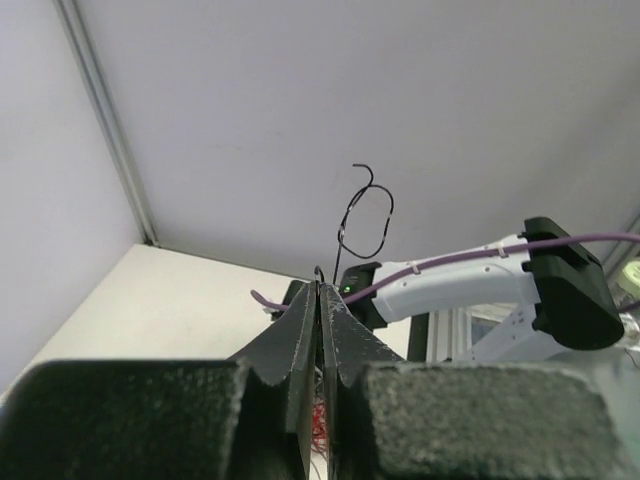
In terms of depth, which comes first from the camera: the spot at <554, 428> or the spot at <420, 334>?
1: the spot at <554, 428> 2: the spot at <420, 334>

1: the spot at <554, 428>

In terms of depth, which comes first from the camera: the spot at <543, 123> or the spot at <56, 344>?
1: the spot at <543, 123> 2: the spot at <56, 344>

1: the spot at <543, 123>

What depth would a depth sensor at the camera report for the spot at <134, 105>?
1: 1.27 m 2: 0.78 m

2: 0.78 m

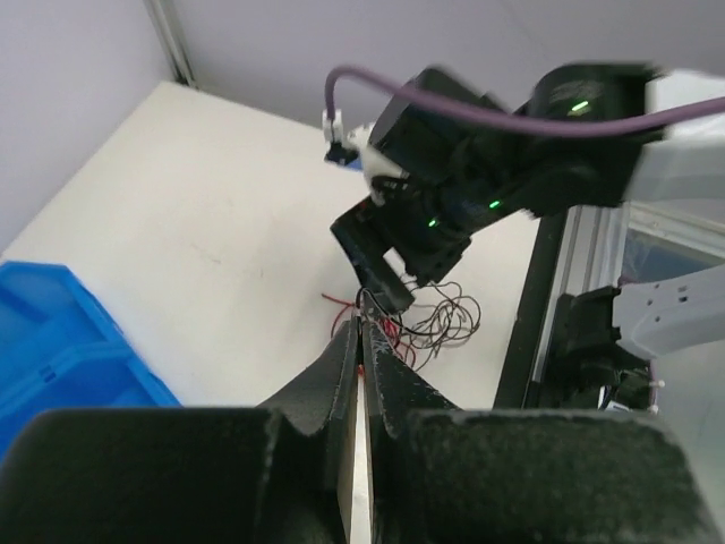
In terms of depth, which comes first from the camera: the spot at <73, 59> or the spot at <708, 92>?
1: the spot at <73, 59> 2: the spot at <708, 92>

2: the spot at <708, 92>

In terms of depth, which comes first from the camera: the spot at <317, 156> or the spot at <202, 334>?
1: the spot at <317, 156> 2: the spot at <202, 334>

2: the spot at <202, 334>

What depth would a depth sensor at the camera report for the spot at <296, 255>?
1: 1.08 m 2: 0.63 m

2: 0.63 m

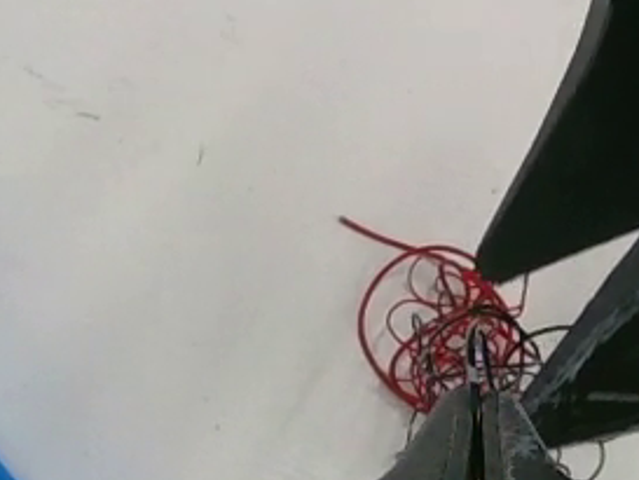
In terms of depth, which comes first from the camera: the spot at <263, 15> or the spot at <190, 378>?
1: the spot at <263, 15> 2: the spot at <190, 378>

2: the spot at <190, 378>

In terms of depth, which comes first from the camera: the spot at <619, 424> or the spot at <132, 99>?
1: the spot at <132, 99> 2: the spot at <619, 424>

2: the spot at <619, 424>

What depth would a depth sensor at the camera report for the spot at <270, 151>?
1: 0.33 m 2: 0.56 m 3: 0.19 m

2: 0.56 m

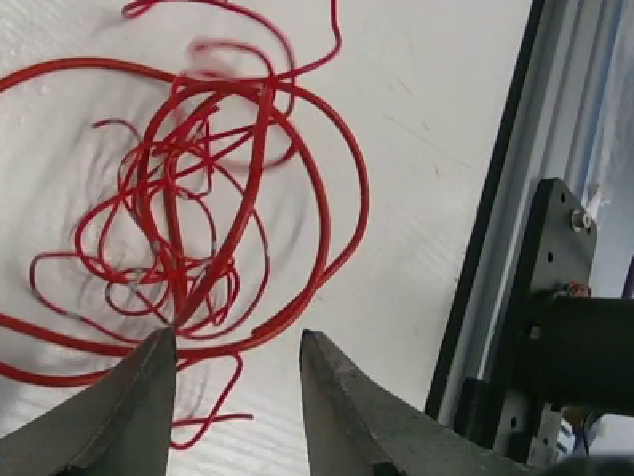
In terms of depth, which comes first from the camera: the spot at <483, 13> or the spot at <304, 285>?
1: the spot at <483, 13> 2: the spot at <304, 285>

2: the spot at <304, 285>

What depth would a depth sensor at the camera report for the spot at <492, 419>?
1: 0.11 m 2: 0.19 m 3: 0.33 m 4: 0.07 m

3: 0.33 m

